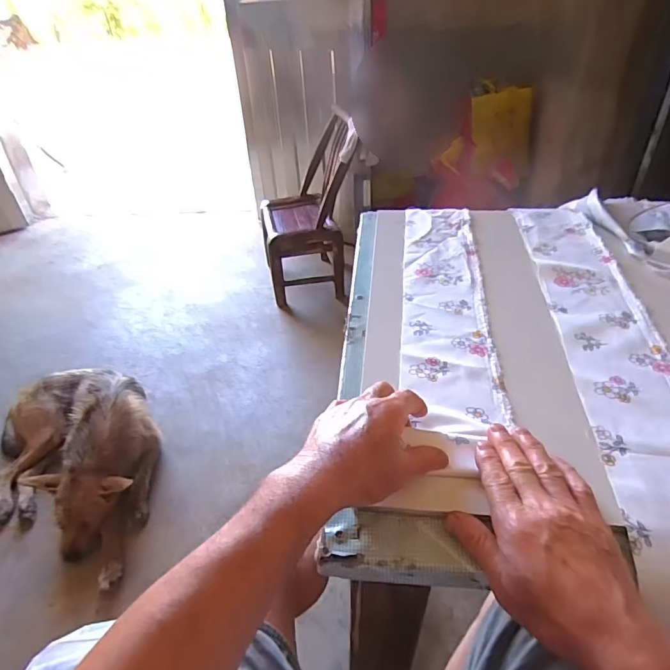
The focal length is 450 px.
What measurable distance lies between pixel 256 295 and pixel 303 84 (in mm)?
865

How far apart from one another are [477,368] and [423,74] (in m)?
1.778

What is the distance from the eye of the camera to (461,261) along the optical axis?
667mm

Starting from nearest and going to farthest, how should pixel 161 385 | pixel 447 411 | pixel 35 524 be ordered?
pixel 447 411
pixel 35 524
pixel 161 385

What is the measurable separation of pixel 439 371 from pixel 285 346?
109.7 centimetres

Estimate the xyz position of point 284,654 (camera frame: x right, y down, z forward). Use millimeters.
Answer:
(-57, 361, 507)

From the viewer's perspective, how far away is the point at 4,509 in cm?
107.5

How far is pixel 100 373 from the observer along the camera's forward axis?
126.7 cm

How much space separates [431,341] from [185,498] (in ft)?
2.946

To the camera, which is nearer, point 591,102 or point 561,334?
point 561,334

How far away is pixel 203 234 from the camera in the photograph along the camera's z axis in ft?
7.636

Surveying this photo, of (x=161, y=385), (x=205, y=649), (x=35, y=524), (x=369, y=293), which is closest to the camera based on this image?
(x=205, y=649)

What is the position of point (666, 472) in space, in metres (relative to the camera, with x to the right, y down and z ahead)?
(0.282, 0.117, 0.382)

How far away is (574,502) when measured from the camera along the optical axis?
13.09 inches

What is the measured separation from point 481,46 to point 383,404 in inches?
76.65

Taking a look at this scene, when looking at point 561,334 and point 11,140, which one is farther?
point 11,140

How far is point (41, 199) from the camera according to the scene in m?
2.323

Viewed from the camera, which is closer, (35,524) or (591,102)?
(35,524)

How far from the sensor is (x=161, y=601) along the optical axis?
0.257 m

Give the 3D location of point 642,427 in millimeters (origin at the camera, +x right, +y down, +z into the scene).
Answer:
(288, 86, 420)

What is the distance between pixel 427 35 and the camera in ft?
5.806

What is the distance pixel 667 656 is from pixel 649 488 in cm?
15.1

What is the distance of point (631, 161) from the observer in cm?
170.9
